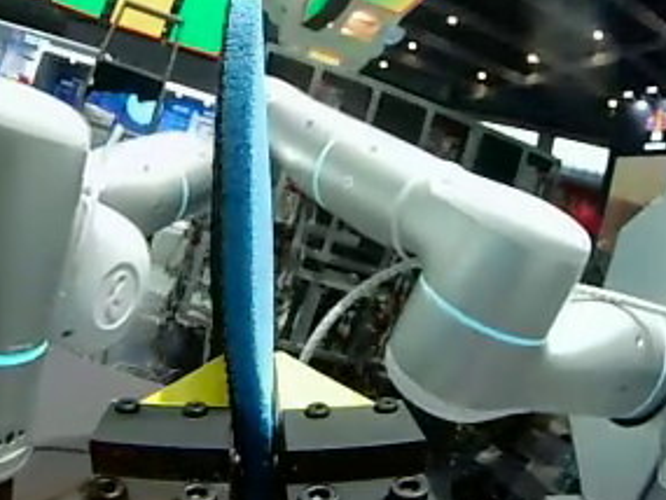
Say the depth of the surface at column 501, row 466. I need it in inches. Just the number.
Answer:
98.6
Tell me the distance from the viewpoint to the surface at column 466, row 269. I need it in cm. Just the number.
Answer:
35.8
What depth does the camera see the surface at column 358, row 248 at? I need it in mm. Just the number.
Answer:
2549
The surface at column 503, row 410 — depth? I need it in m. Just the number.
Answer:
0.382
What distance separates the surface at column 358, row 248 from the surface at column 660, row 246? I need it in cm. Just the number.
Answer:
209.5
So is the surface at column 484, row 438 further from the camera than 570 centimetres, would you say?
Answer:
no
